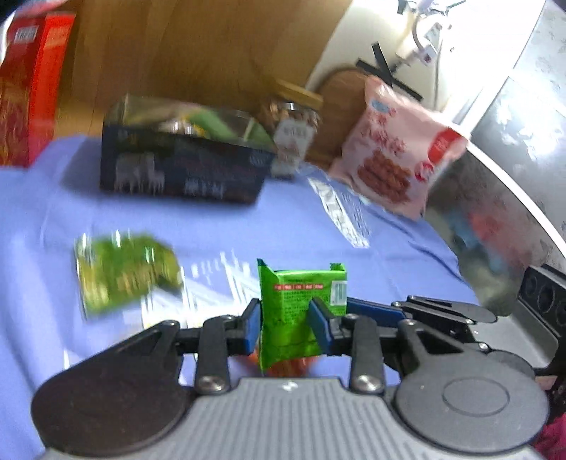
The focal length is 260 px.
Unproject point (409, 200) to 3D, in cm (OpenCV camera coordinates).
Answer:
(24.8, -8.8, 49.9)

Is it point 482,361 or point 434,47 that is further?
point 434,47

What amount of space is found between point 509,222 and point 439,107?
35.3 centimetres

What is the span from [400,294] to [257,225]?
208mm

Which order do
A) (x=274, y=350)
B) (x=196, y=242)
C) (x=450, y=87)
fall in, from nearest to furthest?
1. (x=274, y=350)
2. (x=196, y=242)
3. (x=450, y=87)

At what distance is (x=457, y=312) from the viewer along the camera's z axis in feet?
0.581

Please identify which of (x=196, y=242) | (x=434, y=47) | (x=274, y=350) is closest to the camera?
(x=274, y=350)

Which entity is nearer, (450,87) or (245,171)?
(245,171)

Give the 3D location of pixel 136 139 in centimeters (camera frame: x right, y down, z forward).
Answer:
(-15.0, -10.2, 21.5)

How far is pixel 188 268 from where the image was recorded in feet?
0.733

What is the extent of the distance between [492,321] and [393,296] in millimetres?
158

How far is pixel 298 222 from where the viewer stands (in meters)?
0.352

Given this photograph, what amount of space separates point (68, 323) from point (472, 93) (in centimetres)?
88.2

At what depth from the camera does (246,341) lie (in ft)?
0.309

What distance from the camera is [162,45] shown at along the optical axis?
269mm

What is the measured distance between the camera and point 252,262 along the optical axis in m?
0.263

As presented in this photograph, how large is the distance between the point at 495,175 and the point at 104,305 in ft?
2.569

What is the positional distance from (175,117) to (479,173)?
0.699m

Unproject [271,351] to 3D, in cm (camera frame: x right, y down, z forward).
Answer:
(-1.0, 6.2, 14.4)

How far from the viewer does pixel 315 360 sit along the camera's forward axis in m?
0.212

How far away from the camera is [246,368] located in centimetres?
18.2

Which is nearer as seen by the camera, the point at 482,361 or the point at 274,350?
the point at 482,361

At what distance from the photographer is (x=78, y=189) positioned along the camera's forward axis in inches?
8.45
